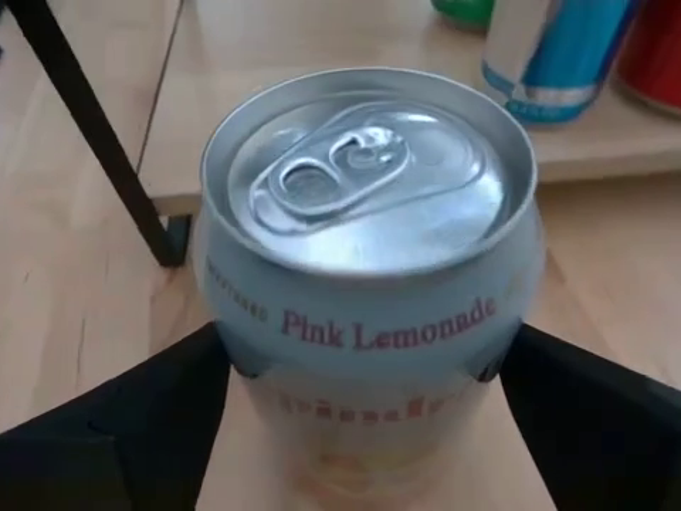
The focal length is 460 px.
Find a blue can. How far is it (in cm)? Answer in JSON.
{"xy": [554, 37], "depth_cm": 17.4}
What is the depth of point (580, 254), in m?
0.210
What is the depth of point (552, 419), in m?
0.084
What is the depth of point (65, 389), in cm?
18.2
